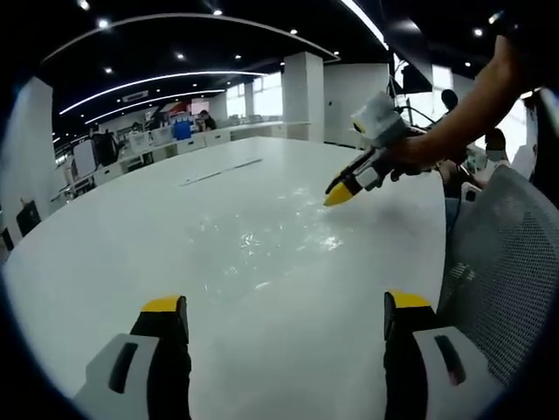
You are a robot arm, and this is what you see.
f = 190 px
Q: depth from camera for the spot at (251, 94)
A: Looks like 525.0 cm.
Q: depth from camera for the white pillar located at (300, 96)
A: Looks like 358.3 cm.
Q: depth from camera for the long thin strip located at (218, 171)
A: Looks like 55.7 cm.
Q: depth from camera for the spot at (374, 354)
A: Looks like 10.8 cm.
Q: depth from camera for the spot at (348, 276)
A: Looks like 19.1 cm.
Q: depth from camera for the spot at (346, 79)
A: Looks like 360.6 cm.
